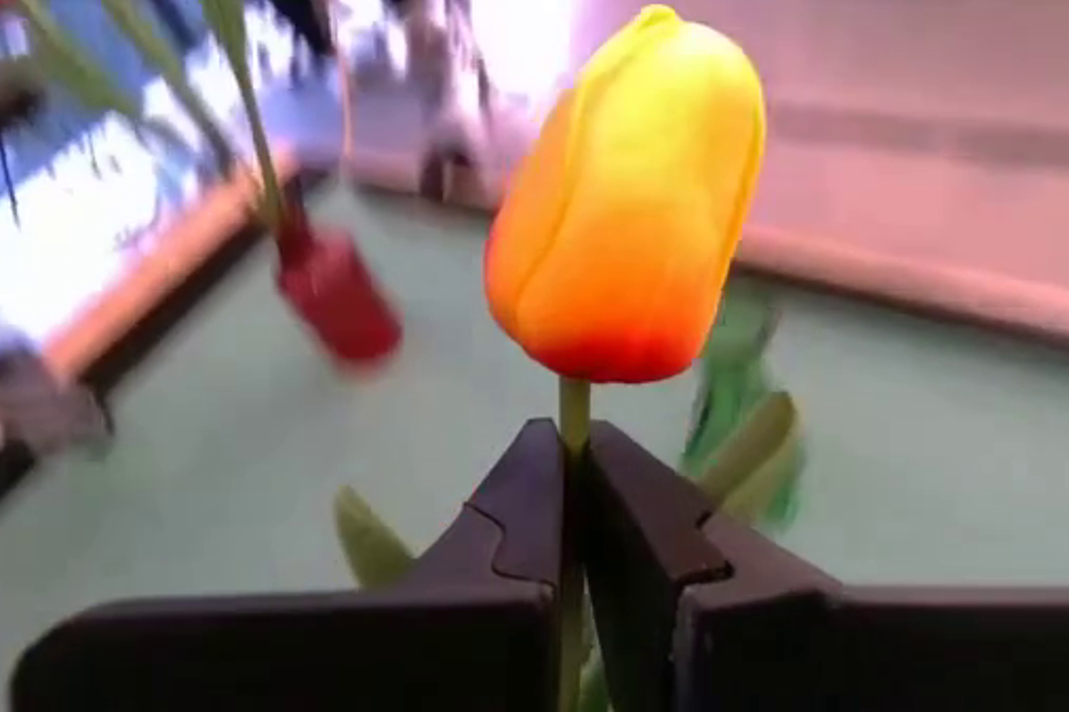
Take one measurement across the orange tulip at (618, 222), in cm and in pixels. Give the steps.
True size ≈ 4.8 cm
Opposite edges: (571, 375), (682, 19)
Size in pixels = √((682 − 571)² + (375 − 19)²) = 373 px
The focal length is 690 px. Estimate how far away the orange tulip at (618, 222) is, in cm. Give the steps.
Depth = focal length × true size / size in pixels = 690 × 4.8 / 373 = 8.9 cm
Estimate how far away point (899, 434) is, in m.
0.348
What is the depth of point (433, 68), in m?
2.667
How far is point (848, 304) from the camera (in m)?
0.405
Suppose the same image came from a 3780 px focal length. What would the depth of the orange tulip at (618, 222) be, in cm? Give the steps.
Depth = focal length × true size / size in pixels = 3780 × 4.8 / 373 = 48.6 cm
